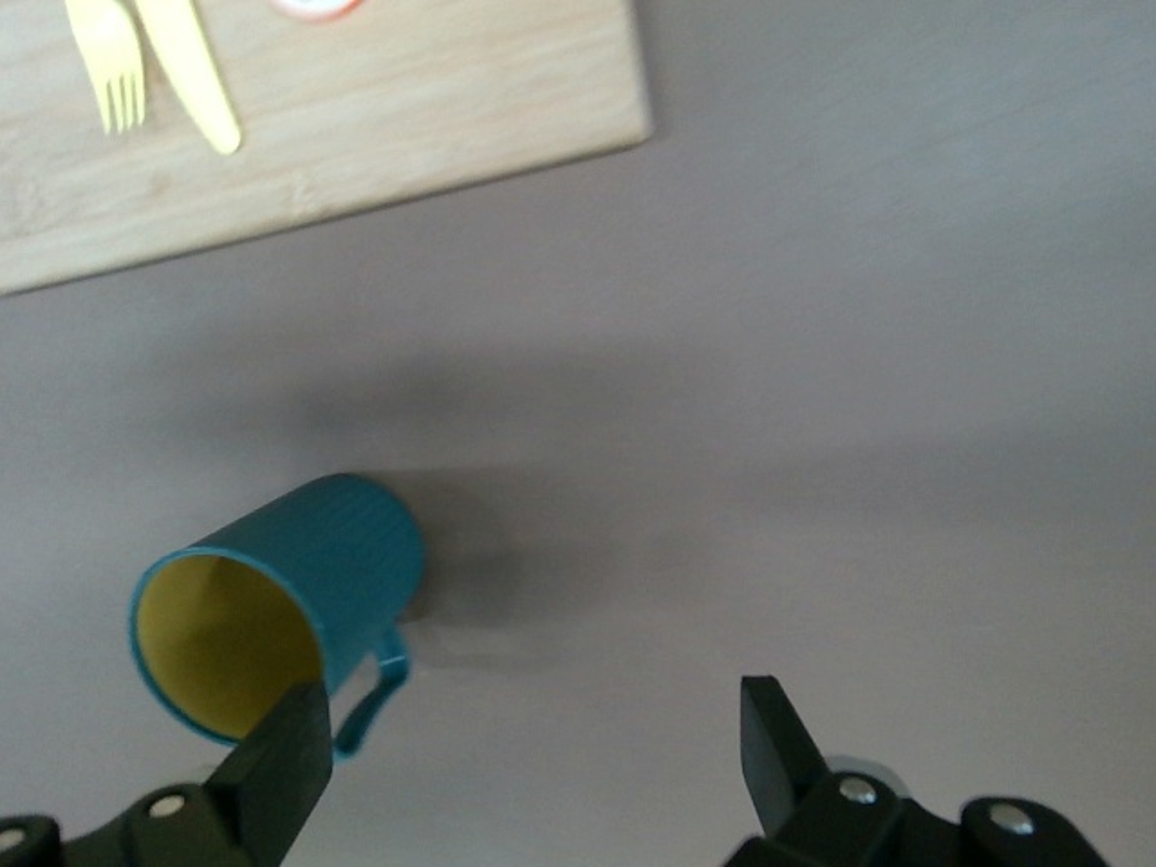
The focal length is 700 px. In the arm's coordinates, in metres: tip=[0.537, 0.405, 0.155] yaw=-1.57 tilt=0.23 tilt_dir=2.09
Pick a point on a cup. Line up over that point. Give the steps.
Cup: at (271, 605)
Spot straight below the gripper: (623, 494)
Offset right in the image ~ -0.155 m
Offset up in the image ~ -0.050 m
Image right, in the arm's axes = (cos(yaw), sin(yaw)) = (cos(-1.57), sin(-1.57)) = (0.001, -1.000)
Image up, in the arm's axes = (-sin(yaw), cos(yaw)) = (1.000, 0.001)
Move = offset right * image right + offset up * image up = -0.155 * (0.001, -1.000) + (-0.050) * (1.000, 0.001) = (-0.050, 0.155) m
New position = tip + move = (0.537, 0.405) + (-0.050, 0.155) = (0.487, 0.560) m
Length of the move = sqrt((-0.050)**2 + 0.155**2) = 0.163 m
Lined up before moving (within 0.02 m)? 0.163 >= 0.02, so no
